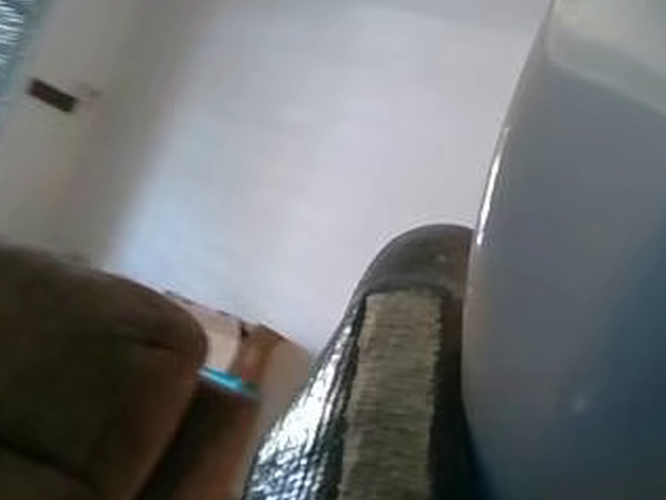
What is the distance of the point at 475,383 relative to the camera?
6.0 cm

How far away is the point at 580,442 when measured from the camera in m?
0.06

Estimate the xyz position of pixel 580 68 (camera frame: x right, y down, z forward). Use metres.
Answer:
(0.017, -0.013, 0.058)

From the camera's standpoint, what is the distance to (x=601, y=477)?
56mm

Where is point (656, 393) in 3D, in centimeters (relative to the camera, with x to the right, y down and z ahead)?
(2.1, 1.0, 5.4)

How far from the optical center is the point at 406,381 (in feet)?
0.20

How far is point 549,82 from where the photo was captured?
0.06m

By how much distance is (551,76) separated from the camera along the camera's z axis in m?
0.06

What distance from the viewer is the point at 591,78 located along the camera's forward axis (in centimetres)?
5.7

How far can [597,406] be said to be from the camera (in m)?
0.06

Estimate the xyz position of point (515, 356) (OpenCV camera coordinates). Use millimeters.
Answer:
(13, 7, 57)

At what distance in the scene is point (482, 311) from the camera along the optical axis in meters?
0.06
